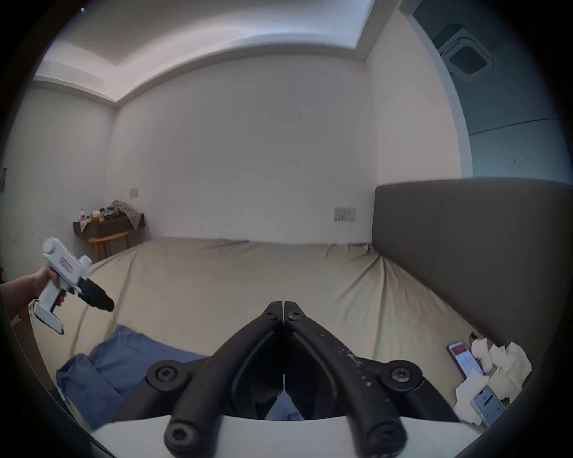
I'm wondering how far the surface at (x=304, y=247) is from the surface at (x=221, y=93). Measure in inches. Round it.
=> Approximately 63 in.
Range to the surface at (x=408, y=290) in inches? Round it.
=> Approximately 23 in.
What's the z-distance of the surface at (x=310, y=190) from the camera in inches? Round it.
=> Approximately 51 in.
